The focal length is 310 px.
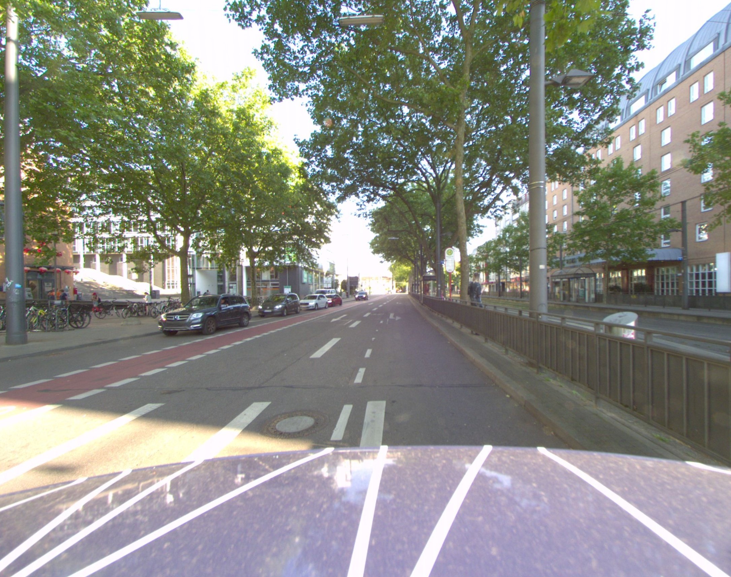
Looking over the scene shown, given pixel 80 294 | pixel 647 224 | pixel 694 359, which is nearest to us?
pixel 694 359

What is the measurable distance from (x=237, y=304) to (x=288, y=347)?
21.0 feet

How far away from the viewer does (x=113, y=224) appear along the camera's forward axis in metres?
23.9

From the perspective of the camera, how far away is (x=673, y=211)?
30627mm

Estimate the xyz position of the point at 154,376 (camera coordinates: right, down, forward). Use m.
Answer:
(-4.51, 1.89, 6.86)

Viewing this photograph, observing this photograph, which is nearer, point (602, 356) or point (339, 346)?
point (602, 356)

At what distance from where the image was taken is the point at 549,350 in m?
4.27

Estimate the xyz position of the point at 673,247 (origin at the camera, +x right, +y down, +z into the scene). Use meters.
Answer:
(32.60, -4.29, 30.53)

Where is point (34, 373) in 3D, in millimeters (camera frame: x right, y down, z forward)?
(-7653, 1973, 7601)

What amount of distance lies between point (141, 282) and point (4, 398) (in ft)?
224

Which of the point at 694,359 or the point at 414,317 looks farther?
the point at 414,317

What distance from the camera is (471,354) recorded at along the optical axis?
22.7 ft

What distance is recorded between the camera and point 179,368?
7394 mm

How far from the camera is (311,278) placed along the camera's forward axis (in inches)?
2790

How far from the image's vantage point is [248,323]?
15.5m

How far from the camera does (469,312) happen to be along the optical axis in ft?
29.6

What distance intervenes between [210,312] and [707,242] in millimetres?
41185

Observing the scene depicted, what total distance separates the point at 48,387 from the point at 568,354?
9.21m

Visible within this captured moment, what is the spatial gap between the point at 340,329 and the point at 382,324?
2326 millimetres

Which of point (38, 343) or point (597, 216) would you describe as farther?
point (597, 216)

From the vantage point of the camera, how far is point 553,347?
418 centimetres

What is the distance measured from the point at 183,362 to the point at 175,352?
1901mm

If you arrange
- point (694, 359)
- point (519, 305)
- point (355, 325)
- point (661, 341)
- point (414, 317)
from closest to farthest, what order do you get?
point (694, 359) < point (661, 341) < point (355, 325) < point (414, 317) < point (519, 305)
